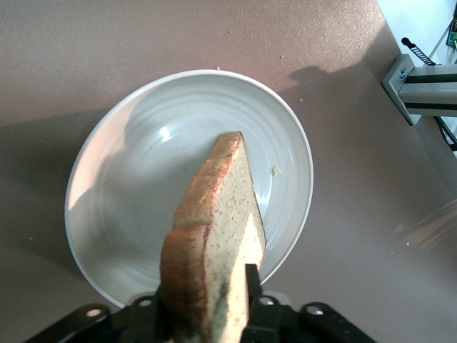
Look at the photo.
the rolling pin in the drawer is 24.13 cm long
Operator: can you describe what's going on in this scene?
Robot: a black gripper is holding a piece of bread over a round white plate on a brownish-grey surface. strong light casts shadows across the surface, and there's a metal frame piece with some dark cables in the top right corner.
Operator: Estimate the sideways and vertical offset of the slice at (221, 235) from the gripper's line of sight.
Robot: right: 0.6 centimetres, up: 3.7 centimetres
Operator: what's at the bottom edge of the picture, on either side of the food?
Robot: black gripper fingers
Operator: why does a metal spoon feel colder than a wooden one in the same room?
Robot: metal conducts heat away from your hand faster than wood does.
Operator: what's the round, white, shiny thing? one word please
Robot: plate
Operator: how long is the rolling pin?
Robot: the rolling pin is 24.13 cm long.
